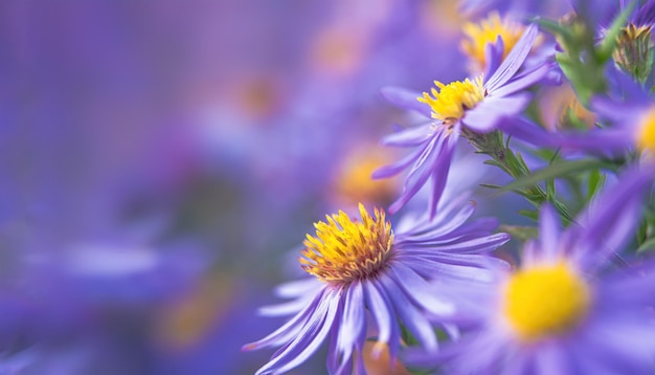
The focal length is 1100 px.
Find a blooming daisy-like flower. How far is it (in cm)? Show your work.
Location: (464, 115)
Endpoints: (374, 176), (537, 34)
Size in the image = sqrt((537 - 374)**2 + (176 - 34)**2) = 216 px
True size ~ 2.9 cm
Depth = focal length * true size / size in the image = 1100 * 2.9 / 216 = 14.8 cm
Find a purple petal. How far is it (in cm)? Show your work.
Location: (614, 215)
Endpoints: (586, 256), (646, 169)
Size in the image = sqrt((646 - 586)**2 + (256 - 169)**2) = 106 px
True size ~ 1.1 cm
Depth = focal length * true size / size in the image = 1100 * 1.1 / 106 = 11.4 cm
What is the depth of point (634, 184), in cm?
11.2
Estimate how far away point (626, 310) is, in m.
0.112
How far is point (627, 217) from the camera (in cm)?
11.3
